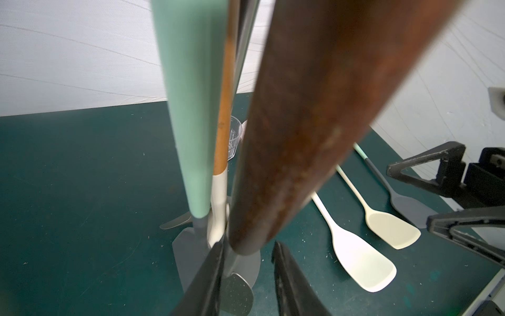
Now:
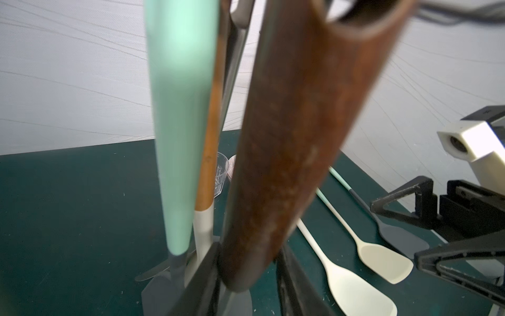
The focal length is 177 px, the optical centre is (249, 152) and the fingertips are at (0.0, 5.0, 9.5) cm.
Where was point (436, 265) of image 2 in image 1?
[450, 229]
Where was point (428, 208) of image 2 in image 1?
[451, 176]
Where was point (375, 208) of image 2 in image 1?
[392, 172]
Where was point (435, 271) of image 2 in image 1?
[448, 234]
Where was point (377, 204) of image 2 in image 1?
[394, 167]
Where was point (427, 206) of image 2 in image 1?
[451, 174]
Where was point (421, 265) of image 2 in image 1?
[433, 228]
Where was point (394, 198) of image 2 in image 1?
[415, 163]
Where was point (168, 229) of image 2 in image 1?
[188, 194]
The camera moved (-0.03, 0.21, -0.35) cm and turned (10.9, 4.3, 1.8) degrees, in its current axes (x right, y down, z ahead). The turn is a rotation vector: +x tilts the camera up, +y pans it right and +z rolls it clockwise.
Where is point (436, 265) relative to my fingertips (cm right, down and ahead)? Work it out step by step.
In image 1: (450, 229)
Lens distortion: small
Without the rotation = (450, 229) rotated by (-10.9, -4.3, -1.8) degrees = (442, 258)
Shift in y = 258 − 265 = -7 px, too small to triangulate
Estimated depth ≈ 16.4 cm
Right of the camera ≈ 17.4 cm
Down from the camera ≈ 9.8 cm
From the fingertips = (right, down, depth) − fingertips = (17.4, 9.8, 16.4) − (0.0, 5.0, 9.5) = (17.4, 4.8, 6.9) cm
If I closed now, would that point be between the fingertips? no
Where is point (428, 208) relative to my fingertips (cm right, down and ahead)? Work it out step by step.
In image 1: (451, 176)
Lens distortion: small
Without the rotation = (451, 176) rotated by (-10.9, -4.3, -1.8) degrees = (431, 202)
Shift in y = 202 − 208 = -6 px, too small to triangulate
Estimated depth ≈ 22.7 cm
Right of the camera ≈ 23.0 cm
Down from the camera ≈ 6.7 cm
From the fingertips = (right, down, depth) − fingertips = (23.0, 6.7, 22.7) − (0.0, 5.0, 9.5) = (23.0, 1.7, 13.2) cm
If I closed now, would that point be between the fingertips? no
